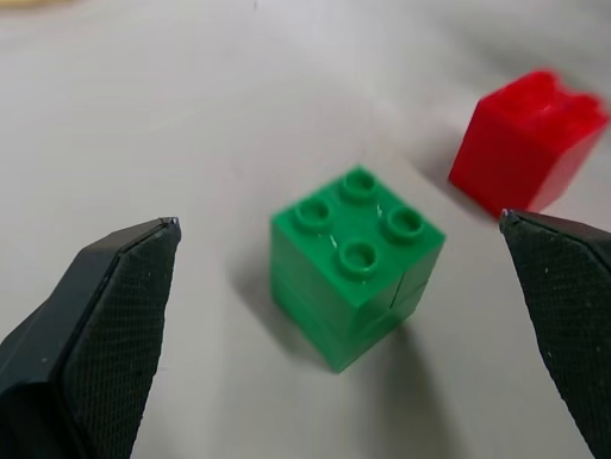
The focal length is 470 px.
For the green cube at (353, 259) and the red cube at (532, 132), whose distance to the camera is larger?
the red cube
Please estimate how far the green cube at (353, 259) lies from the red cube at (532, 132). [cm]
7.5cm
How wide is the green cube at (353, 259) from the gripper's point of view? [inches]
1.7in
